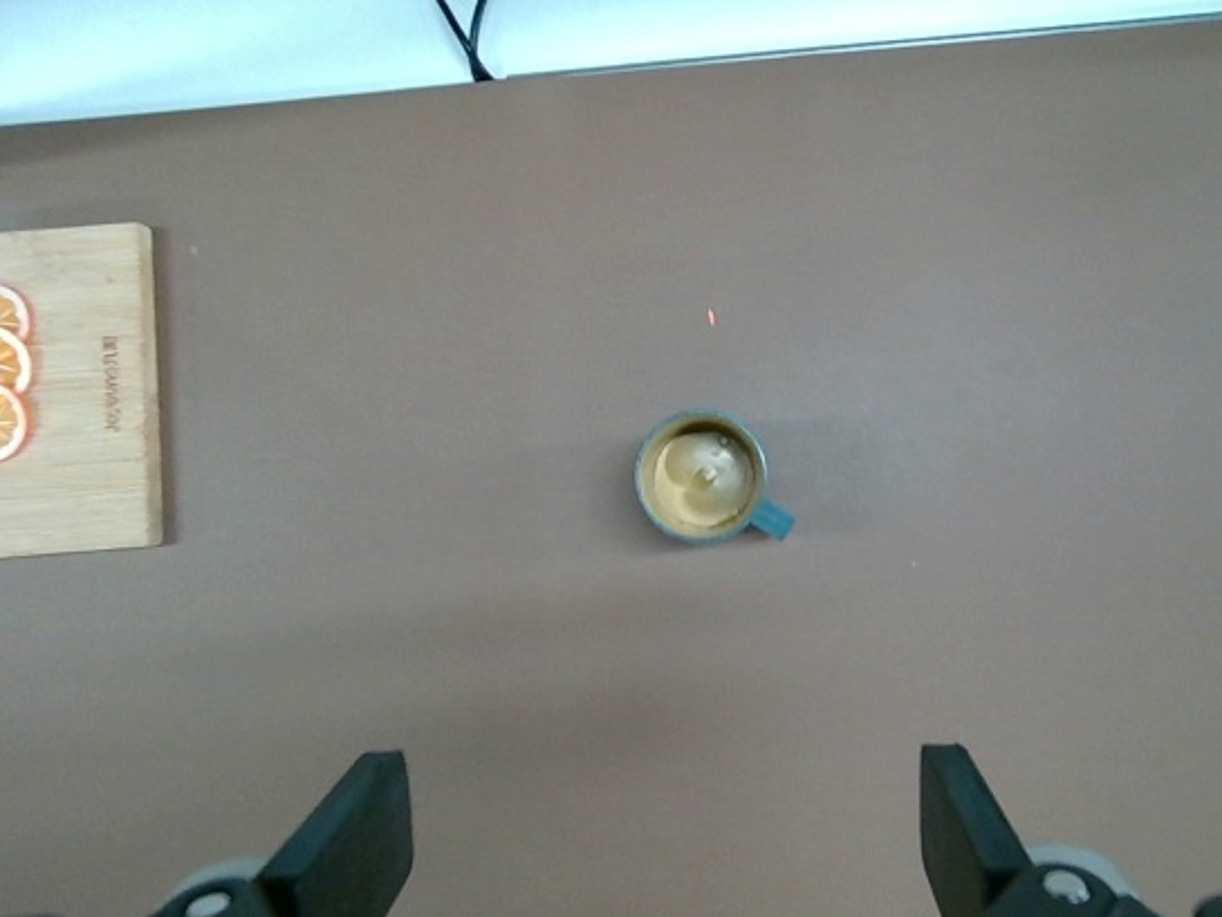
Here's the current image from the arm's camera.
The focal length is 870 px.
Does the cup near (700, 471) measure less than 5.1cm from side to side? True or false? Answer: false
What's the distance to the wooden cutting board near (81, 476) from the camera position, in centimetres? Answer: 61.5cm
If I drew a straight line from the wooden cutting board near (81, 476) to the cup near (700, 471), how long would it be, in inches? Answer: 17.5in
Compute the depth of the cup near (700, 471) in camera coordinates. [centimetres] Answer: 61.8cm
